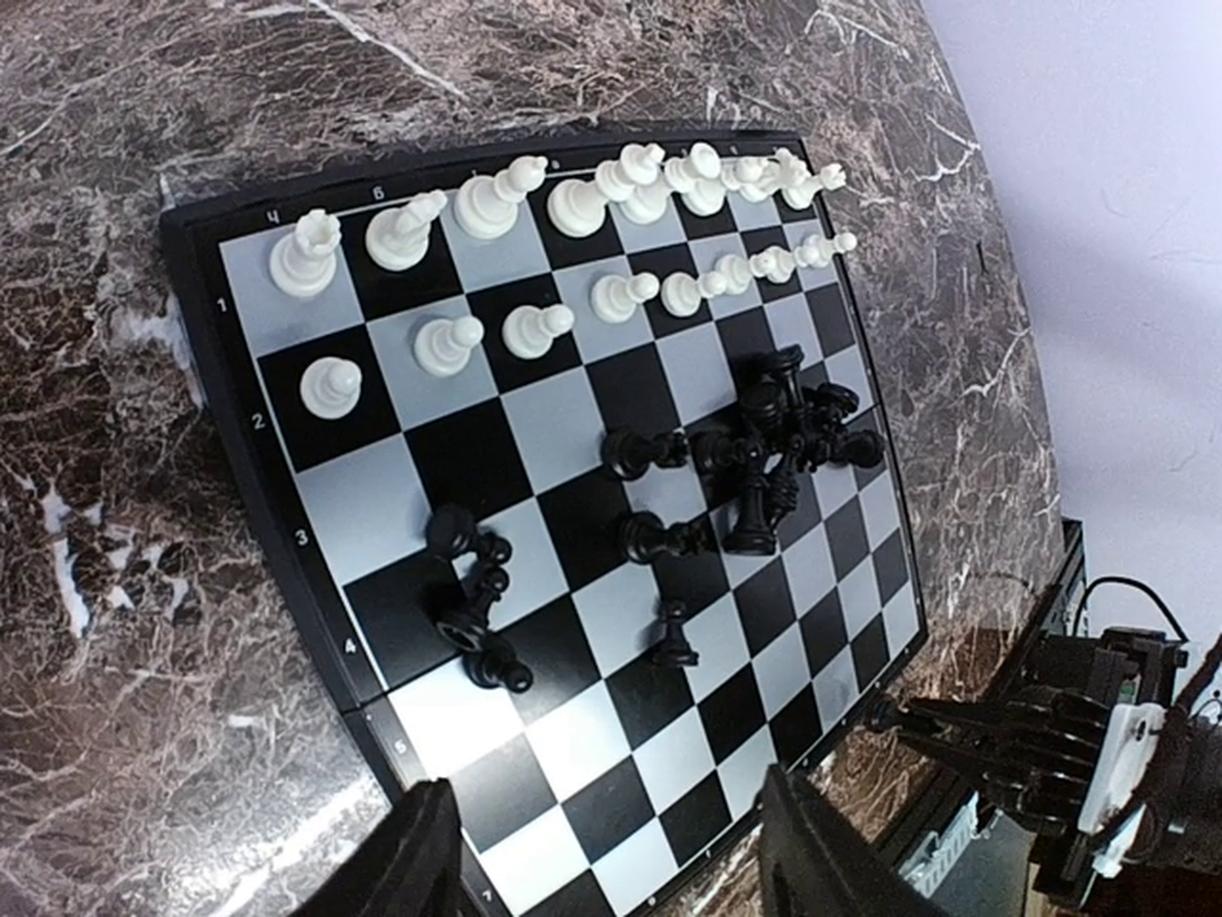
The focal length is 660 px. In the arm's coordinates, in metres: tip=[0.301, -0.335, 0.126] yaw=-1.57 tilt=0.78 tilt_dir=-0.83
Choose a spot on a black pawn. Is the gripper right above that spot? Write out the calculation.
Black pawn: at (673, 650)
Spot straight below the gripper: (406, 681)
Offset right in the image ≈ 0.086 m
Offset up in the image ≈ 0.000 m
Image right, in the arm's axes = (cos(yaw), sin(yaw)) = (cos(-1.57), sin(-1.57)) = (0.001, -1.000)
Image up, in the arm's axes = (-sin(yaw), cos(yaw)) = (1.000, 0.001)
Move = offset right × image right + offset up × image up = 0.086 × (0.001, -1.000) + 0.000 × (1.000, 0.001) = (0.000, -0.086) m
Goal = tip + move = (0.301, -0.335) + (0.000, -0.086) = (0.301, -0.421) m
Distance to move = √(0.000² + (-0.086)²) = 0.086 m
Lined up (within 0.02 m)? 0.086 ≥ 0.02, so no
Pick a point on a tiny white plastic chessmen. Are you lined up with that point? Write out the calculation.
Tiny white plastic chessmen: at (443, 344)
Spot straight below the gripper: (406, 681)
Offset right in the image ≈ 0.007 m
Offset up in the image ≈ 0.091 m
Image right, in the arm's axes = (cos(yaw), sin(yaw)) = (cos(-1.57), sin(-1.57)) = (0.001, -1.000)
Image up, in the arm's axes = (-sin(yaw), cos(yaw)) = (1.000, 0.001)
Move = offset right × image right + offset up × image up = 0.007 × (0.001, -1.000) + 0.091 × (1.000, 0.001) = (0.091, -0.007) m
Goal = tip + move = (0.301, -0.335) + (0.091, -0.007) = (0.392, -0.342) m
Distance to move = √(0.091² + (-0.007)²) = 0.091 m
Lined up (within 0.02 m)? 0.091 ≥ 0.02, so no
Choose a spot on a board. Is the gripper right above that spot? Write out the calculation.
Board: at (604, 782)
Spot straight below the gripper: (406, 681)
Offset right in the image ≈ 0.066 m
Offset up in the image ≈ -0.046 m
Image right, in the arm's axes = (cos(yaw), sin(yaw)) = (cos(-1.57), sin(-1.57)) = (0.001, -1.000)
Image up, in the arm's axes = (-sin(yaw), cos(yaw)) = (1.000, 0.001)
Move = offset right × image right + offset up × image up = 0.066 × (0.001, -1.000) + (-0.046) × (1.000, 0.001) = (-0.046, -0.066) m
Goal = tip + move = (0.301, -0.335) + (-0.046, -0.066) = (0.255, -0.401) m
Distance to move = √((-0.046)² + (-0.066)²) = 0.080 m
Lined up (within 0.02 m)? 0.080 ≥ 0.02, so no
